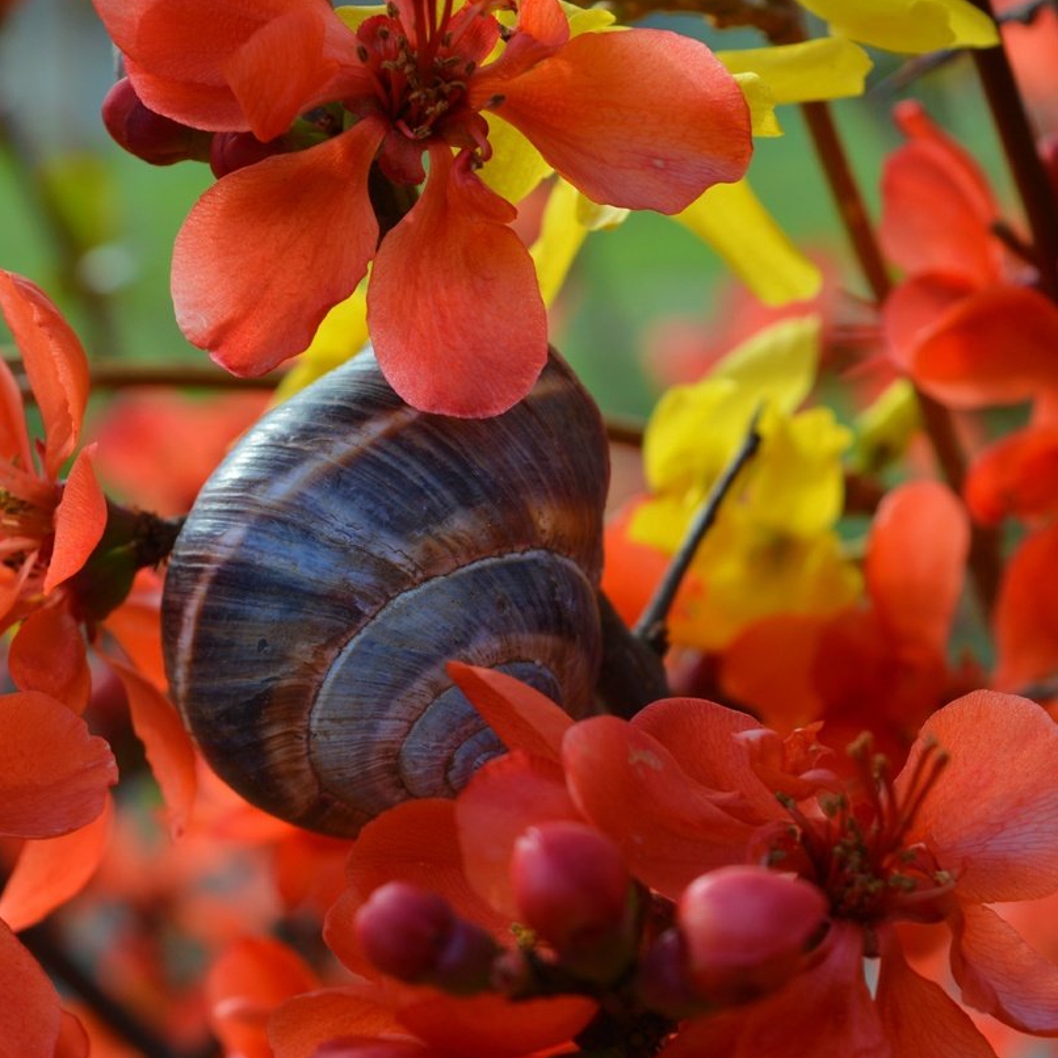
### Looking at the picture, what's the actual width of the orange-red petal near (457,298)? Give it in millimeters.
11mm

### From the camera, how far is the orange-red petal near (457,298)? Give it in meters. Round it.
0.17m

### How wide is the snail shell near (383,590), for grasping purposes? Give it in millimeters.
34mm

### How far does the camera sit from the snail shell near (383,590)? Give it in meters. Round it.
0.17m

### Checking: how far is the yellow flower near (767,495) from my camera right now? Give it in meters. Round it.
0.23m

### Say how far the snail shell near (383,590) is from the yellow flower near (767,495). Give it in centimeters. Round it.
7cm

